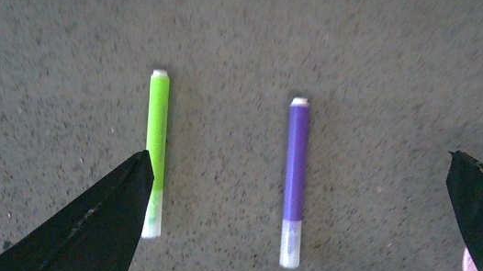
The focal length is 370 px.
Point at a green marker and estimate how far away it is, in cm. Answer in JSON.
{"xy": [160, 79], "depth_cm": 29.5}
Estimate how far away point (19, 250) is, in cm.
6.3
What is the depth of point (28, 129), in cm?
29.6
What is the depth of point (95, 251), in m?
0.072
